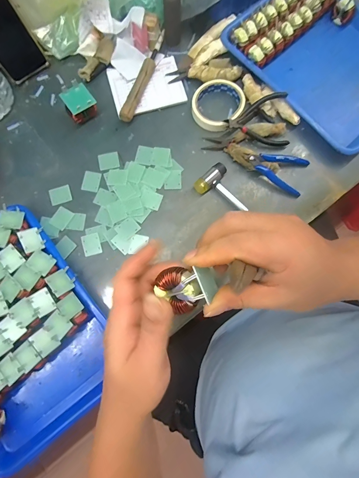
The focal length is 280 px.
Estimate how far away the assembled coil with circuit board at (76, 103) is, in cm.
49.2
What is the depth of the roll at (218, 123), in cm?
50.1
